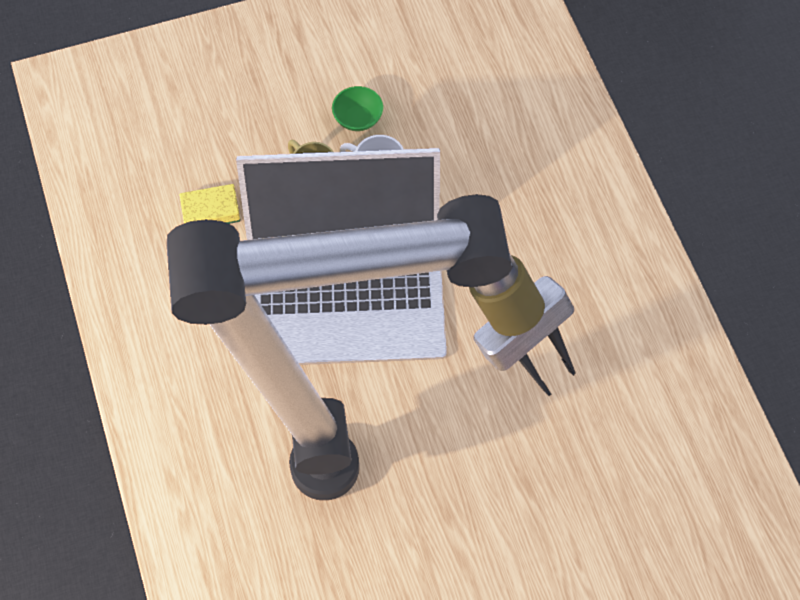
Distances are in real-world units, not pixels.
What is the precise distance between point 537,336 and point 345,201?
48.8cm

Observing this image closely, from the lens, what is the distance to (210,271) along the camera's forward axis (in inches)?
54.37

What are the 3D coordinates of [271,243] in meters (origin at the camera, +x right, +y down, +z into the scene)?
(-0.136, -0.060, 1.446)

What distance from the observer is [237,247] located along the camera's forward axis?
1.423 m

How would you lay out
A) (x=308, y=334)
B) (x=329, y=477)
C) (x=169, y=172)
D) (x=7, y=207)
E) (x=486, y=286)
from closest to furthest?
(x=486, y=286) → (x=329, y=477) → (x=308, y=334) → (x=169, y=172) → (x=7, y=207)

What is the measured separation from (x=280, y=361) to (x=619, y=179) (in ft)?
2.754

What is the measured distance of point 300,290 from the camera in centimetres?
212.1

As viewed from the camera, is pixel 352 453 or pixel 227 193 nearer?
pixel 352 453

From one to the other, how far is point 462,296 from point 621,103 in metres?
1.174

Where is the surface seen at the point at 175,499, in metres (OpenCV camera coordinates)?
(-0.326, 0.290, 1.985)

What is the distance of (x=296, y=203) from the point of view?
2089 millimetres

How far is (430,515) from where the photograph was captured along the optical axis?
1972 mm

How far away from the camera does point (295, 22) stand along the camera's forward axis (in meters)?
2.367

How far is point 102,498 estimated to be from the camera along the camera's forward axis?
271.9 cm

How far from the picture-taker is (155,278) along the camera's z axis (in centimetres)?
214.6

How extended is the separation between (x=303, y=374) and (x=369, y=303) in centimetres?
43.1

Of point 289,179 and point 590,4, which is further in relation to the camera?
point 590,4
